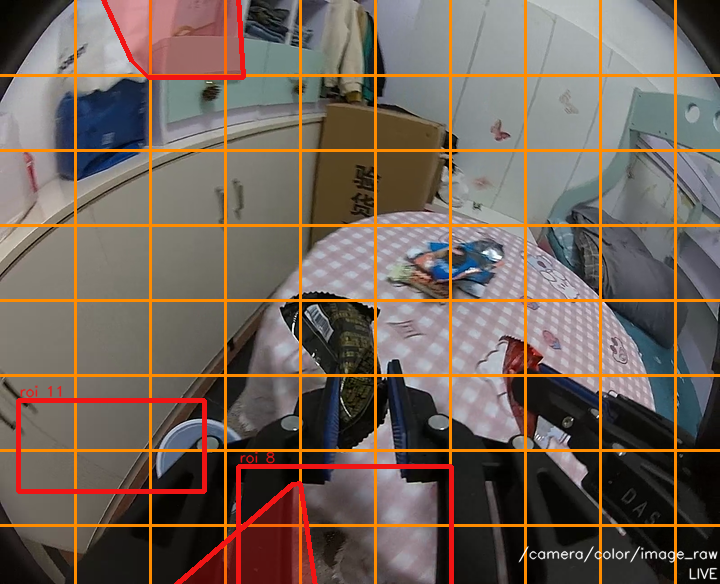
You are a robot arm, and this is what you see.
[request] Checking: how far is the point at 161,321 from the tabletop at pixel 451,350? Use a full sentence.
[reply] The point at 161,321 and the tabletop at pixel 451,350 sit about 68.3 cm from each other.
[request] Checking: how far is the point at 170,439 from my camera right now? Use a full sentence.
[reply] The camera sees the point at 170,439 at a depth of 48.2 cm.
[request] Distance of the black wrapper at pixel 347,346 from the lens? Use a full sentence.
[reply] In camera coordinates, the black wrapper at pixel 347,346 has a depth of 12.0 cm.
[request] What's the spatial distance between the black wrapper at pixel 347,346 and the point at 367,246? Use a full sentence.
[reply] The Euclidean distance from the black wrapper at pixel 347,346 to the point at 367,246 measures 25.2 cm.
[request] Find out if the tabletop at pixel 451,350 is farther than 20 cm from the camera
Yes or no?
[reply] yes
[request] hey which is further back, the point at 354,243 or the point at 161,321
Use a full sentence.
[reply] Given the point at 354,243 and the point at 161,321, the farther one from the lens is the point at 161,321.
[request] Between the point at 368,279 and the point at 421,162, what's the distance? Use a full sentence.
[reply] A straight line from the point at 368,279 to the point at 421,162 would be 79.3 cm long.
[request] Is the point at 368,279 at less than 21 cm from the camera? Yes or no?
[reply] no
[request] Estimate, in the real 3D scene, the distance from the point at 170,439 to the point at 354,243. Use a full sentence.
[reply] Between the point at 170,439 and the point at 354,243, the distance is 61.7 cm.
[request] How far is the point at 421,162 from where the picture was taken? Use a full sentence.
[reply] The camera is separated from the point at 421,162 by 90.6 cm.
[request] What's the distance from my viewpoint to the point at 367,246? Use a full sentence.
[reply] From the viewpoint of this photo, the point at 367,246 is 35.5 cm away.
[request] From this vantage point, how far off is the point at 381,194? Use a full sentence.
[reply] Relative to the camera, the point at 381,194 sits at a depth of 103.0 cm.
